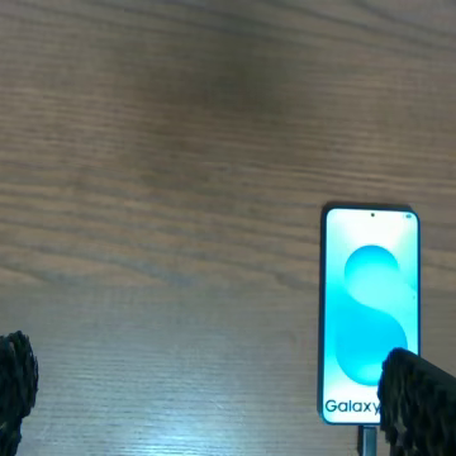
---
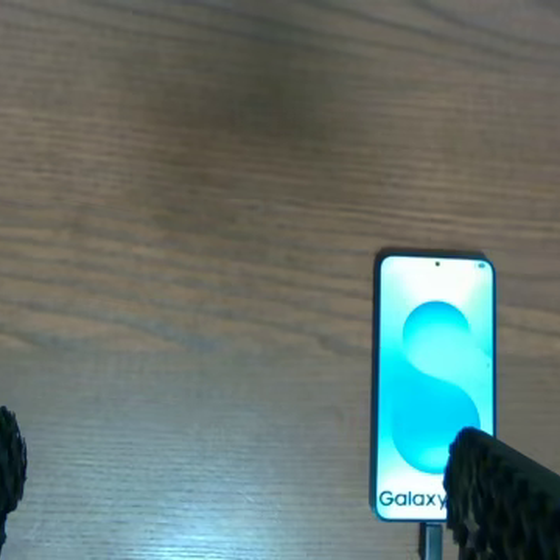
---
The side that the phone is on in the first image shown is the right.
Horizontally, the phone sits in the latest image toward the right.
